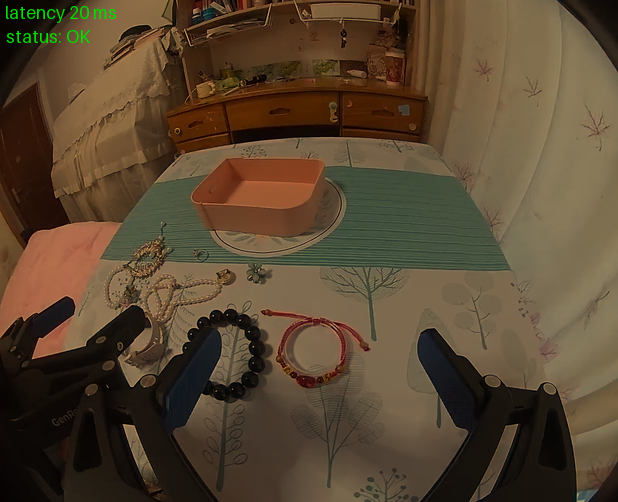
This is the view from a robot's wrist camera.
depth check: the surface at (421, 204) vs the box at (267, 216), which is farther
The surface at (421, 204).
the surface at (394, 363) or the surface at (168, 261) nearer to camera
The surface at (394, 363).
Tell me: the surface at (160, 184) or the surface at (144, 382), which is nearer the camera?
The surface at (144, 382).
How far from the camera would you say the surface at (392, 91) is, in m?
0.713 m.
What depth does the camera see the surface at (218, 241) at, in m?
0.299 m.
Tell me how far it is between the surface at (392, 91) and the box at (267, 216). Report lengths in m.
0.839 m.
